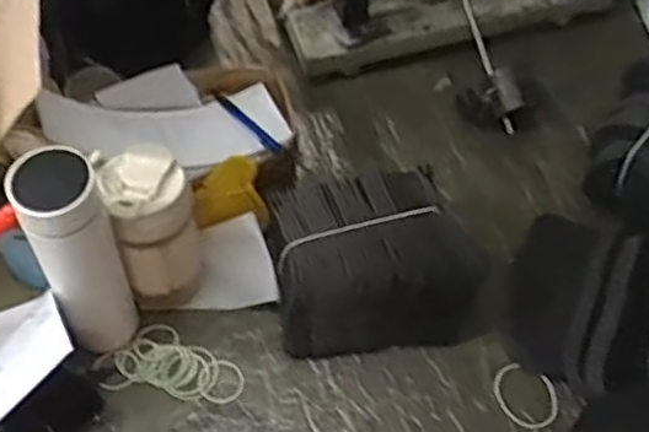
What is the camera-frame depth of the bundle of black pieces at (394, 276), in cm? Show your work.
Edges: (274, 264), (487, 264)
Physical size across the line of sight ≈ 19.5 cm
Apparent size = 487 - 274 = 213 px
Focal length ≈ 790 px
Distance = focal length * physical size / apparent size = 790 * 19.5 / 213 = 72.3 cm
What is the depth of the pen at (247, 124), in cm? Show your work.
Edges: (214, 95), (280, 152)
Physical size across the line of sight ≈ 8.9 cm
Apparent size = sqrt((280 - 214)^2 + (152 - 95)^2) = 87 px
Distance = focal length * physical size / apparent size = 790 * 8.9 / 87 = 80.8 cm
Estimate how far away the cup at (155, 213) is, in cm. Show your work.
Edges: (131, 147), (181, 294)
Physical size across the line of sight ≈ 14.3 cm
Apparent size = sqrt((181 - 131)^2 + (294 - 147)^2) = 155 px
Distance = focal length * physical size / apparent size = 790 * 14.3 / 155 = 72.9 cm
